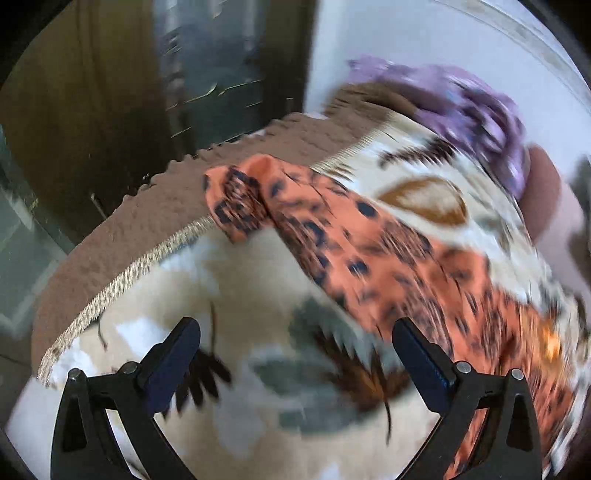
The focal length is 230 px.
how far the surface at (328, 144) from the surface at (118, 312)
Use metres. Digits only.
0.374
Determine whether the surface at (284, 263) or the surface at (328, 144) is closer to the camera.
surface at (284, 263)
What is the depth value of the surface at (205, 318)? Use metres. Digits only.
0.178
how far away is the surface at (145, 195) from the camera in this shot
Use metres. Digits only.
0.231
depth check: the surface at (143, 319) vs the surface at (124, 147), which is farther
surface at (124, 147)
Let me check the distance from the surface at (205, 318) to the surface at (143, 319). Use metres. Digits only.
0.063
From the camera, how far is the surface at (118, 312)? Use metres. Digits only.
0.164
